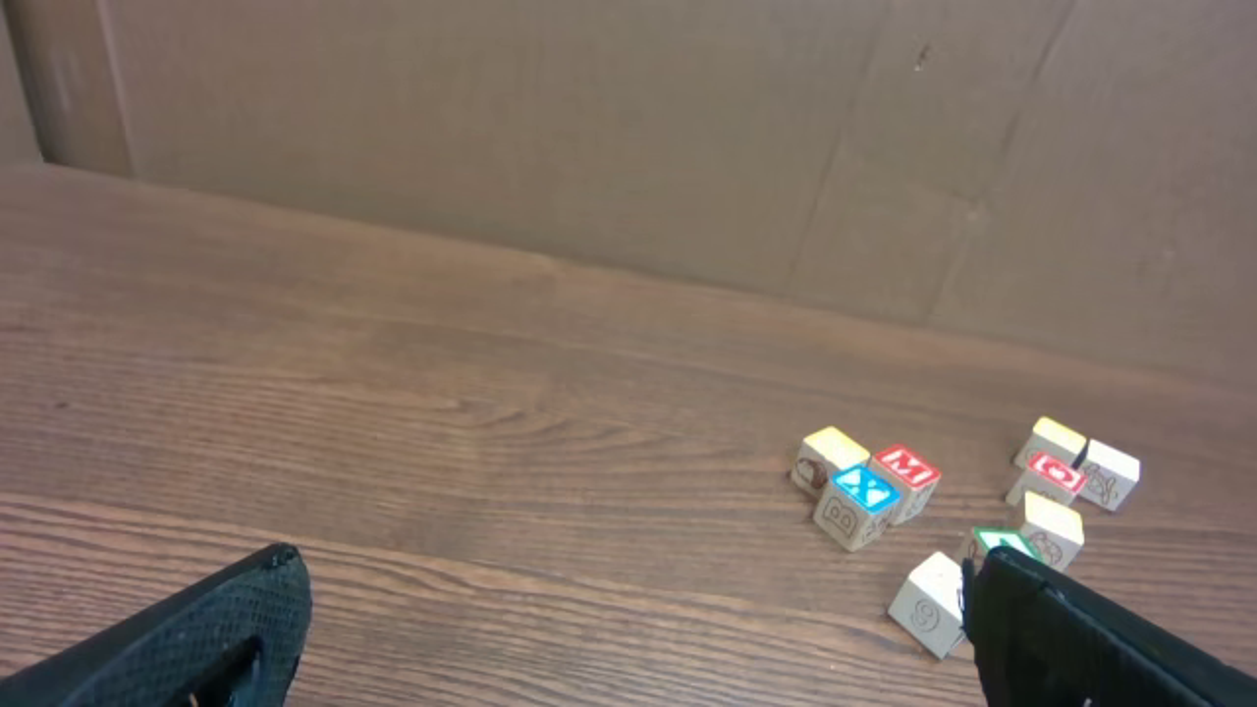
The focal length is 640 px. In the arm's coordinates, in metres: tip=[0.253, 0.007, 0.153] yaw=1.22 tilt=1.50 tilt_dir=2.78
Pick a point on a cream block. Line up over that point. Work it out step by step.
Cream block: pixel (928, 598)
Going straight down, the gripper lands: below the image
Error right in the image ≈ 0.167 m
Error up in the image ≈ 0.130 m
Image right, in the arm's axes = (cos(yaw), sin(yaw)) = (cos(1.22), sin(1.22)) = (0.344, 0.939)
Image up, in the arm's axes = (-sin(yaw), cos(yaw)) = (-0.939, 0.344)
Move = error right * image right + error up * image up = 0.167 * (0.344, 0.939) + 0.130 * (-0.939, 0.344) = (-0.065, 0.202) m
Goal = tip + move = (0.253, 0.007) + (-0.065, 0.202) = (0.188, 0.209) m
Distance to move = sqrt((-0.065)^2 + 0.202^2) = 0.212 m
Lined up before the move (within 0.02 m)? 0.212 >= 0.02, so no
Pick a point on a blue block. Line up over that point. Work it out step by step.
Blue block: pixel (859, 499)
Going straight down, the gripper lands: below the image
Error right in the image ≈ 0.150 m
Error up in the image ≈ 0.188 m
Image right, in the arm's axes = (cos(yaw), sin(yaw)) = (cos(1.22), sin(1.22)) = (0.344, 0.939)
Image up, in the arm's axes = (-sin(yaw), cos(yaw)) = (-0.939, 0.344)
Move = error right * image right + error up * image up = 0.150 * (0.344, 0.939) + 0.188 * (-0.939, 0.344) = (-0.125, 0.206) m
Goal = tip + move = (0.253, 0.007) + (-0.125, 0.206) = (0.128, 0.213) m
Distance to move = sqrt((-0.125)^2 + 0.206^2) = 0.241 m
Lined up before the move (within 0.02 m)? 0.241 >= 0.02, so no
